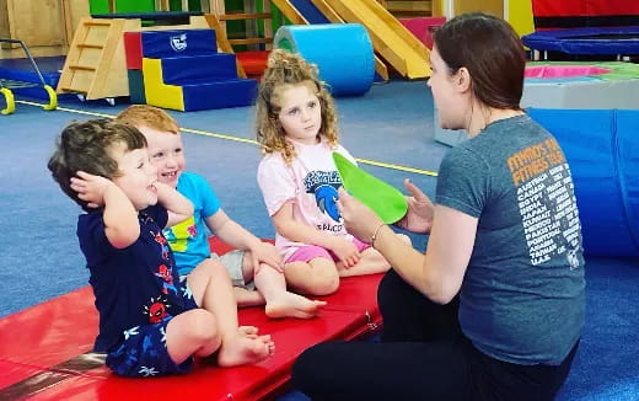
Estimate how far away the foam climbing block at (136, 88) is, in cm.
807.8
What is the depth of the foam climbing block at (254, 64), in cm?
939.1
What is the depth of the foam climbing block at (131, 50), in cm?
789.8
